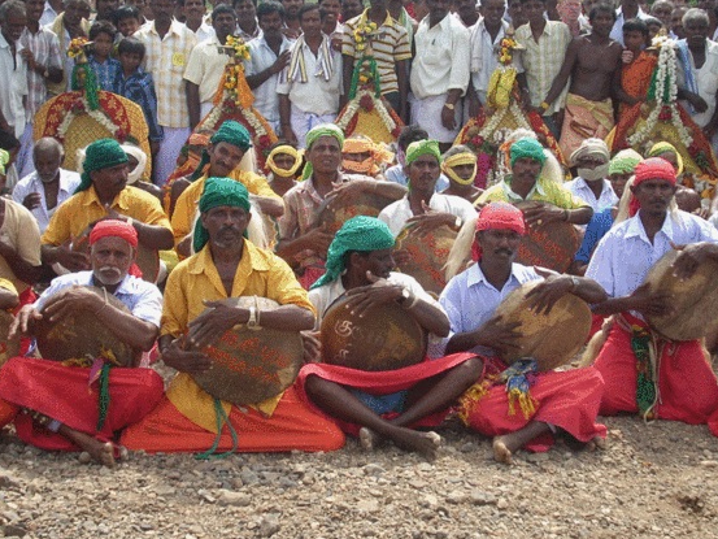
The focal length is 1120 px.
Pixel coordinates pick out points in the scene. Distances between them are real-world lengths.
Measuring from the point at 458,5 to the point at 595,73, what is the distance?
1657mm

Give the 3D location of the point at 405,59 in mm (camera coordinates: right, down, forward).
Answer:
(410, -1845, 9773)

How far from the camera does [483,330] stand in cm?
566

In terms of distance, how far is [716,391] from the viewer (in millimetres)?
6052

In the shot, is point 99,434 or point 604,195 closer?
point 99,434

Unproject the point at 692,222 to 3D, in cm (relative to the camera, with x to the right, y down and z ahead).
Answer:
(184, -26, 619)

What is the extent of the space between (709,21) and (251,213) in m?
6.38

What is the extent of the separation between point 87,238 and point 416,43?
14.7 feet

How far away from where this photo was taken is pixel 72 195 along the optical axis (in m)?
6.87

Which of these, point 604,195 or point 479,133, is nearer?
point 604,195

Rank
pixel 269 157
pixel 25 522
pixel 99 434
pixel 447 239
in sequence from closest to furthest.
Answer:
pixel 25 522 → pixel 99 434 → pixel 447 239 → pixel 269 157

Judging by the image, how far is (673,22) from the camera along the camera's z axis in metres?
11.1

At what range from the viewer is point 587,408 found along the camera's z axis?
5503 millimetres

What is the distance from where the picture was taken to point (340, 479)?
5076mm

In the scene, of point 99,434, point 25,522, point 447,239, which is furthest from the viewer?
point 447,239

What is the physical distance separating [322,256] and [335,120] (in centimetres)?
271

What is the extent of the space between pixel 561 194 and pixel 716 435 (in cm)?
207

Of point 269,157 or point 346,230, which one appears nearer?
point 346,230

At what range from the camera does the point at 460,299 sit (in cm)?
578

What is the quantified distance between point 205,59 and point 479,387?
16.7 ft

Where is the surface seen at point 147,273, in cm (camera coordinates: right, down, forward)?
(-127, 2, 673)

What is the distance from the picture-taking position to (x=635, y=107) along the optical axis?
31.0 ft

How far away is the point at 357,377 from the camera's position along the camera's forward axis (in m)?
5.57
